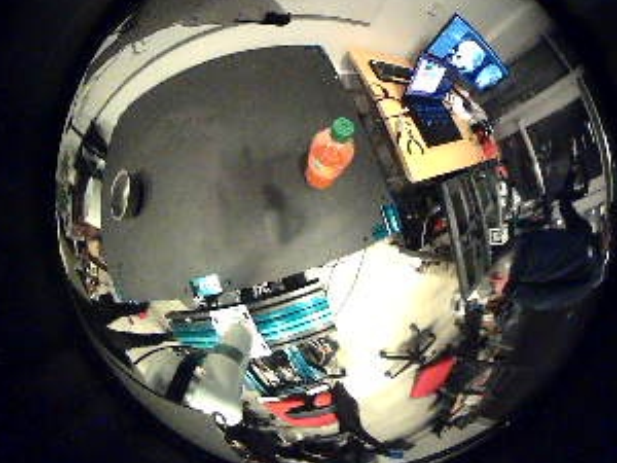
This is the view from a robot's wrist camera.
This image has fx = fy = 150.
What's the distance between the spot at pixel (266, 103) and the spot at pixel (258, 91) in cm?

7.6

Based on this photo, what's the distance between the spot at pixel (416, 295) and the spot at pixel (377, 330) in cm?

51.0

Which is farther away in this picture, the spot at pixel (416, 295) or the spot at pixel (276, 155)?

spot at pixel (416, 295)

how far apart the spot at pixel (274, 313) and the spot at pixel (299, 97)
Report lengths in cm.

70.6

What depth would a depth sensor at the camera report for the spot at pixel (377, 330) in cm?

130.2

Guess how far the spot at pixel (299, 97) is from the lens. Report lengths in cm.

39.5

